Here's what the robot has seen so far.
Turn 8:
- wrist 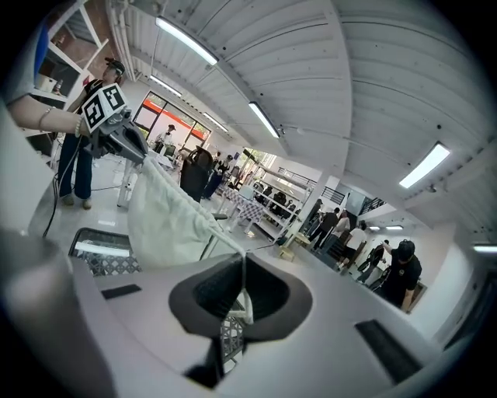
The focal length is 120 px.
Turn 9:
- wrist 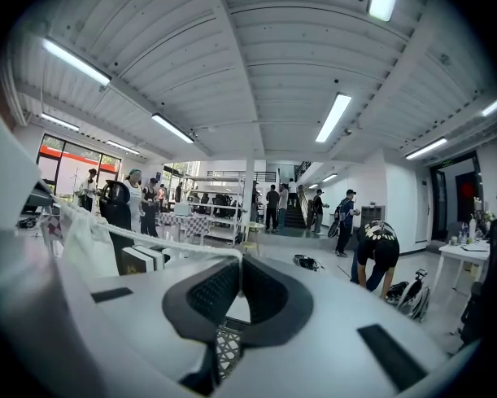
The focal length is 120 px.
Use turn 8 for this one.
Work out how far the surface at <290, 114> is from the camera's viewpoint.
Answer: Around 2.16m
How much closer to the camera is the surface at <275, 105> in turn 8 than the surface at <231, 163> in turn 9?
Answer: 2.85m
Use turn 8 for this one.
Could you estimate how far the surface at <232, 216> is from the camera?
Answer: Around 3.53m
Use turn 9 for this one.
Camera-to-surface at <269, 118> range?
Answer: Around 2.23m
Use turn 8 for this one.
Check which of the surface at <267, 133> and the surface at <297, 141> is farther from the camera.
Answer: The surface at <267, 133>
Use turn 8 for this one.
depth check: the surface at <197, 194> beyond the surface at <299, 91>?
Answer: No
